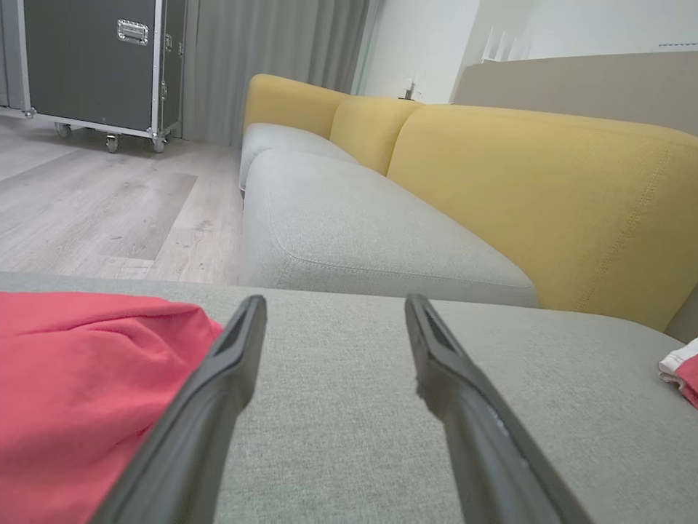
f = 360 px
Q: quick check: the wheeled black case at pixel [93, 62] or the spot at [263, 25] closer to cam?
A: wheeled black case at pixel [93, 62]
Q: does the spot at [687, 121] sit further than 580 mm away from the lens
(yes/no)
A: yes
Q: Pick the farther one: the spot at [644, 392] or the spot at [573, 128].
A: spot at [573, 128]
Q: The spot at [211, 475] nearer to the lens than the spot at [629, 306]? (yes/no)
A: yes
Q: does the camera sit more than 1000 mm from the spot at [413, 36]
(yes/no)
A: yes
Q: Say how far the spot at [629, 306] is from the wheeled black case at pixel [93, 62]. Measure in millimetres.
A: 2662
